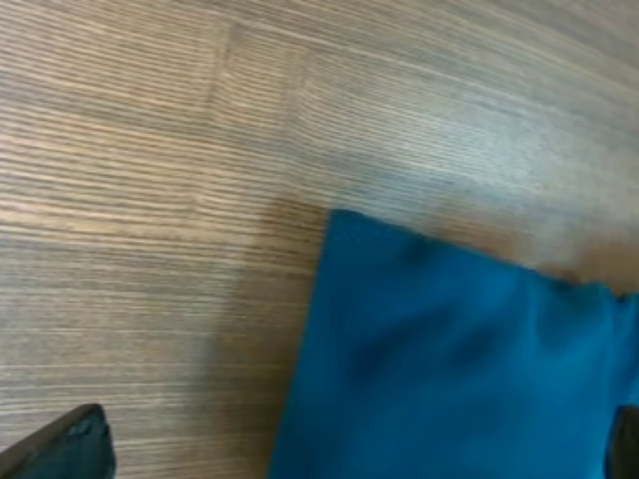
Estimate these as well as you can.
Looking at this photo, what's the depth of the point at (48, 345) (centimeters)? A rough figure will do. 24 cm
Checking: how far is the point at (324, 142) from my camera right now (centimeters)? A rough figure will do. 28 cm
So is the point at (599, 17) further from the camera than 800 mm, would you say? no
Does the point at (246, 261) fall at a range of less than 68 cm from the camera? yes
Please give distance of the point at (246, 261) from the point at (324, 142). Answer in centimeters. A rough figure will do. 7 cm
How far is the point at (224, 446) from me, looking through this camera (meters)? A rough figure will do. 0.29 m
